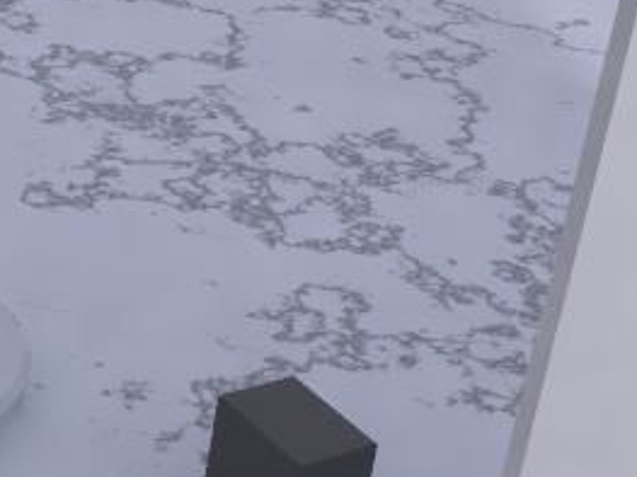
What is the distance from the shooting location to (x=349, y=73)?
3.159ft

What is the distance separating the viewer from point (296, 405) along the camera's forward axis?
60.9cm

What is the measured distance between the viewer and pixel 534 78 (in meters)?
0.995

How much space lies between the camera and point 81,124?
859mm

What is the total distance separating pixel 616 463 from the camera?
0.323 m
